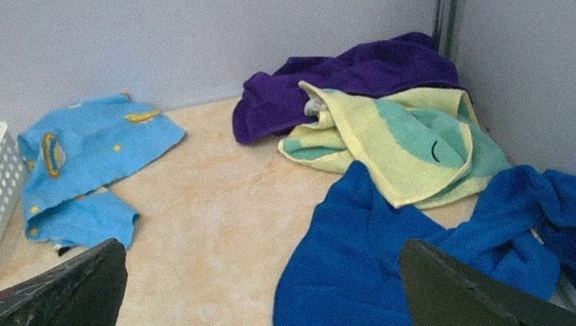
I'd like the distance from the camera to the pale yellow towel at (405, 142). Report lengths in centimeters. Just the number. 54.3
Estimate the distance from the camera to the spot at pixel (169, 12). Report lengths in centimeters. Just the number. 64.1
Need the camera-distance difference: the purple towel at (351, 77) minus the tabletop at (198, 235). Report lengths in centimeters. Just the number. 14.5
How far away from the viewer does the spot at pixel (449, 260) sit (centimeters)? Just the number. 12.1
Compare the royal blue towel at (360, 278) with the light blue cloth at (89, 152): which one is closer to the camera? royal blue towel
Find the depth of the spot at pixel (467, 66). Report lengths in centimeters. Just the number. 67.1
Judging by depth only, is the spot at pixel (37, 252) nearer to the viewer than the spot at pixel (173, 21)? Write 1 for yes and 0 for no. 1
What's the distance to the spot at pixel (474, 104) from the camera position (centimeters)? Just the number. 67.0
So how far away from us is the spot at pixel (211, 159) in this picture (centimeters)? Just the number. 61.1
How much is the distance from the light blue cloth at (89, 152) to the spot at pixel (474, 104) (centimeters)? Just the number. 53.5
